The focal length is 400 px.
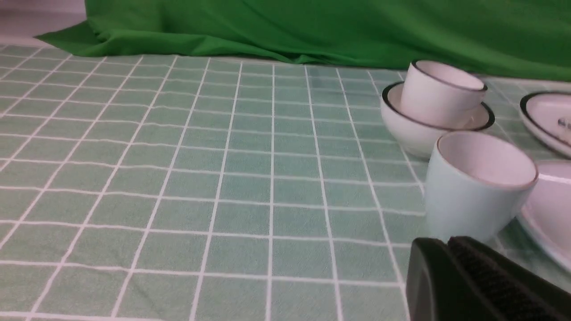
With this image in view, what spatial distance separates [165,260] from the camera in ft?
0.93

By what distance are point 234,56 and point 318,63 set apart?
0.13 m

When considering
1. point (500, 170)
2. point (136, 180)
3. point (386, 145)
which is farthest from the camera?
point (386, 145)

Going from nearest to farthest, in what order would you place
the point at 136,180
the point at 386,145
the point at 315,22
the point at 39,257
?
1. the point at 39,257
2. the point at 136,180
3. the point at 386,145
4. the point at 315,22

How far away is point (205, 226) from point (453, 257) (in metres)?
0.24

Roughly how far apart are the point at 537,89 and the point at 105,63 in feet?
2.07

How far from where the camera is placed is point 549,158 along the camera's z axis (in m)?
0.46

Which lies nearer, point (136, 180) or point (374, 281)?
point (374, 281)

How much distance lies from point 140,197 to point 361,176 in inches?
7.96

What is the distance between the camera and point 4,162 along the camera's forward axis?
35.1 cm

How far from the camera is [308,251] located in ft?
1.00

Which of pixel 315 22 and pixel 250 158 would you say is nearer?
pixel 250 158

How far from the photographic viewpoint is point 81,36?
1.937 feet

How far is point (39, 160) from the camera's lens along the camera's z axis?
36.0 cm

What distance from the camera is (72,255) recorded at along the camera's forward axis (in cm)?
27.8

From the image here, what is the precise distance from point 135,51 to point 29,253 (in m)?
0.37

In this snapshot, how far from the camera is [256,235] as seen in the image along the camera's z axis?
31.2 cm

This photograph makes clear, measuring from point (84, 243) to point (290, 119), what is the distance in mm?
257

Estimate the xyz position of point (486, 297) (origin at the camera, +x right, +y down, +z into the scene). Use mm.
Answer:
(43, 28, 87)

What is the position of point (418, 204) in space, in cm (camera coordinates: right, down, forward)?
(11.9, 3.6, 36.5)

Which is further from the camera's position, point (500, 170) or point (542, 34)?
point (542, 34)

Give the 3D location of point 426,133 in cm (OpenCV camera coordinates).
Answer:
(13.2, -3.0, 38.2)

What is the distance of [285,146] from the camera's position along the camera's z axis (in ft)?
1.38
